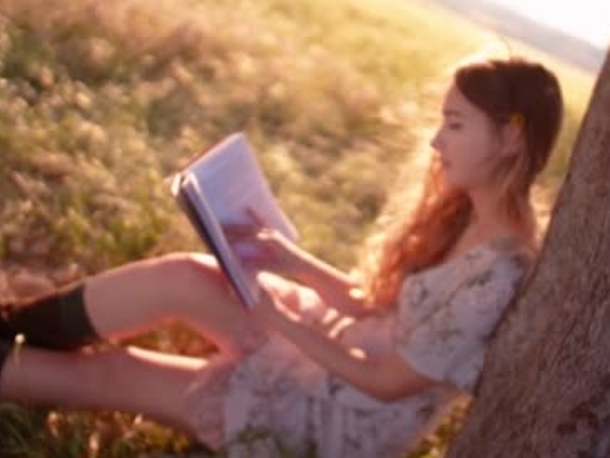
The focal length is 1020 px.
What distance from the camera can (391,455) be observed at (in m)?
2.56

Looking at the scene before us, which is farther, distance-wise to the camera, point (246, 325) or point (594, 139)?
point (246, 325)

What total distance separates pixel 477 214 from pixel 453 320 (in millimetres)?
372

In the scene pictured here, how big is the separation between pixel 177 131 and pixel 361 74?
2.53 metres

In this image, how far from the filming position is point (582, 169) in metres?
2.01

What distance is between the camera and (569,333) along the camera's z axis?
2.01 m

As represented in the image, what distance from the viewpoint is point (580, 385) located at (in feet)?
6.53

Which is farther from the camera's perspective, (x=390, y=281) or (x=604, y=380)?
(x=390, y=281)

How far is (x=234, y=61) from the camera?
6083 mm

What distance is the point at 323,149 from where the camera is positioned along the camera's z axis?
550 centimetres

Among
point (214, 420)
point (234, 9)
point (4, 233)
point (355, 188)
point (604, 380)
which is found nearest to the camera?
point (604, 380)

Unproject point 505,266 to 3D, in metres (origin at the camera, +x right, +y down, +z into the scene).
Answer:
(0.45, 0.08, 2.27)

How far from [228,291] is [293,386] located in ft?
1.04

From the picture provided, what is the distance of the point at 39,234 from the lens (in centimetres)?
356

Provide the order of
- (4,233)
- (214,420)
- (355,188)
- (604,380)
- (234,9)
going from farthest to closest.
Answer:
(234,9) > (355,188) > (4,233) > (214,420) > (604,380)

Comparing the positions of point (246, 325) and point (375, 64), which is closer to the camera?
point (246, 325)

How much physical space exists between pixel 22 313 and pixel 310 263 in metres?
0.76

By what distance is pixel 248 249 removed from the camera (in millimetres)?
2659

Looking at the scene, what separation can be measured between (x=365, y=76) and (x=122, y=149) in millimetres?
3051

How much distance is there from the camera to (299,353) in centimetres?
263

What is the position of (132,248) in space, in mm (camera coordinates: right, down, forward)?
(-611, 68, 3647)

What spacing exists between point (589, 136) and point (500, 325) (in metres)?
0.46

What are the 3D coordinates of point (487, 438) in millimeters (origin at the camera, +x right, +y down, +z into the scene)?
(386, 444, 2158)
